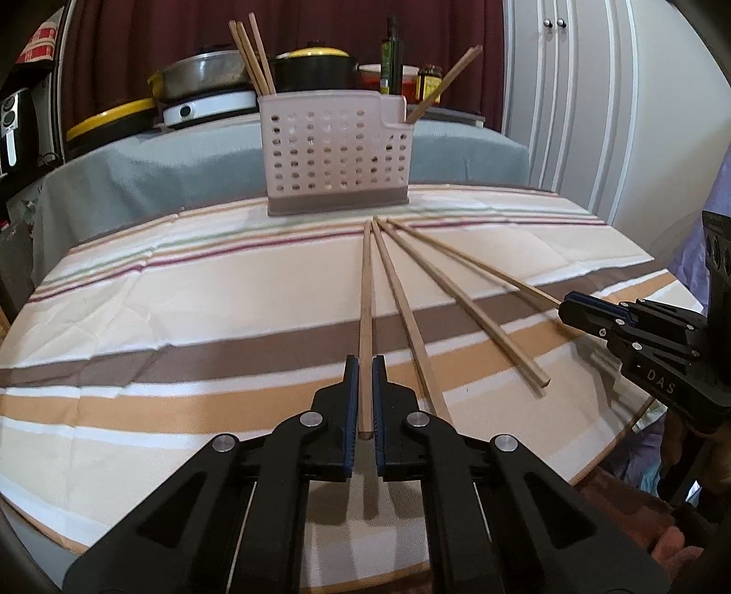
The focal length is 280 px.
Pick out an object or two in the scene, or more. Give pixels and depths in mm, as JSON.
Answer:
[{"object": "striped cloth", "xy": [136, 320], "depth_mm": 168}, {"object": "white perforated plastic utensil holder", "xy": [336, 151], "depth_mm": 291}]

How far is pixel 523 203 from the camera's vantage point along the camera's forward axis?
41.4 centimetres

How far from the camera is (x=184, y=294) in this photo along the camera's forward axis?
19.6 centimetres

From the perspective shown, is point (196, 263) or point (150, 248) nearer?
point (196, 263)

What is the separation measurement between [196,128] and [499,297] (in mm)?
652

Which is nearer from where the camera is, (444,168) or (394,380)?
(394,380)

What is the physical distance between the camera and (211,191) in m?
0.464

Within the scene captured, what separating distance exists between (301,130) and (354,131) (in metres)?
0.060

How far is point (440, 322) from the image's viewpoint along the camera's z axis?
0.180 metres

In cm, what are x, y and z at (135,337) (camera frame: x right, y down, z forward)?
(-16.9, 3.1, 15.4)

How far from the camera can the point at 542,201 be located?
442 mm

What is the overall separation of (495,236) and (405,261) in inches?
5.15

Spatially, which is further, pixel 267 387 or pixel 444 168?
pixel 444 168

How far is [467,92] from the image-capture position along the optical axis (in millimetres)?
806

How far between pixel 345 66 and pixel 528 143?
0.778 m

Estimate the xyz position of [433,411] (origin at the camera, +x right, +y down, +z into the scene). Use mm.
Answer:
(33, 56, 126)

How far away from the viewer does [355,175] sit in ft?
1.037

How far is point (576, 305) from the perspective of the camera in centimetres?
15.4
